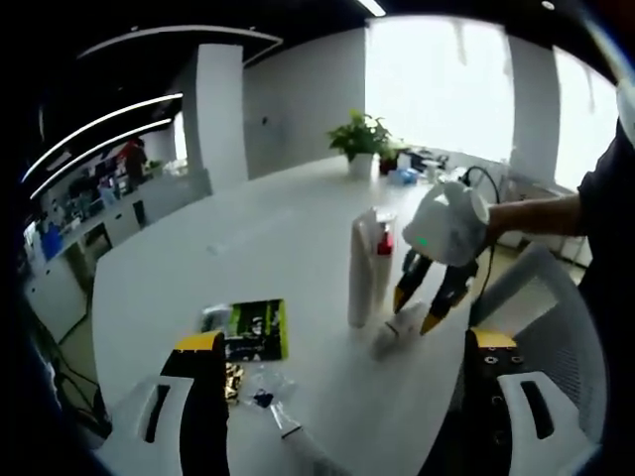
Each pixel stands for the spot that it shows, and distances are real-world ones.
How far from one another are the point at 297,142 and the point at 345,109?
0.821m

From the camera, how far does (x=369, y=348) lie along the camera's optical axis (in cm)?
26.5

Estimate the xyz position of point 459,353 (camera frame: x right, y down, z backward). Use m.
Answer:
(0.177, 0.159, -0.238)

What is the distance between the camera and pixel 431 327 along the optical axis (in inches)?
9.54

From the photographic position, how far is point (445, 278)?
222 millimetres

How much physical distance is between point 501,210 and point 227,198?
39.07 inches

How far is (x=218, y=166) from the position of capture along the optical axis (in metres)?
2.206

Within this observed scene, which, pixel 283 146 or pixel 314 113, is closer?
pixel 314 113

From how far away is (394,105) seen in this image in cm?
197.7

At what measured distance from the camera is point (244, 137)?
2448 millimetres

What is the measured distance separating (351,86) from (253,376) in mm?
2797

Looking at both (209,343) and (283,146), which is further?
(283,146)

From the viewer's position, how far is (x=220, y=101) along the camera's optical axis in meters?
1.832

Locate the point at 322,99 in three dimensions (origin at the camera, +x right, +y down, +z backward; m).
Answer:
(-0.191, -1.851, -2.233)

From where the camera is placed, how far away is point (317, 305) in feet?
1.103

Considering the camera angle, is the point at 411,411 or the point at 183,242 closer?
the point at 411,411

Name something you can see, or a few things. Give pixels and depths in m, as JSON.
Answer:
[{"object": "small bottle", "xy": [397, 327], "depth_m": 0.260}, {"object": "white table", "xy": [298, 228], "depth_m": 0.576}]

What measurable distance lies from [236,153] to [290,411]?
9.562 feet
